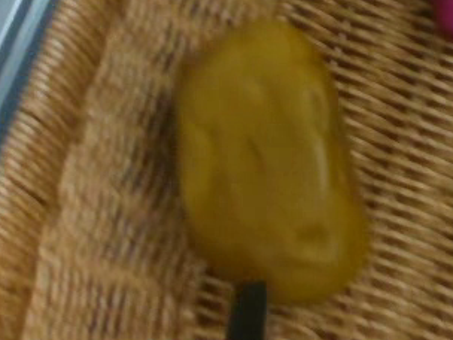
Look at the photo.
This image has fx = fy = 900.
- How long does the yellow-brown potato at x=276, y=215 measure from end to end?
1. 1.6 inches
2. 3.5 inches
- 2. 3.5 inches
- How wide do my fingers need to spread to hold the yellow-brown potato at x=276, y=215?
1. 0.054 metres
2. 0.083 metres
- 1. 0.054 metres
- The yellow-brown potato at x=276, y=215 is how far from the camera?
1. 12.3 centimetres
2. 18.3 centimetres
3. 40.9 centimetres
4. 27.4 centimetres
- 4. 27.4 centimetres
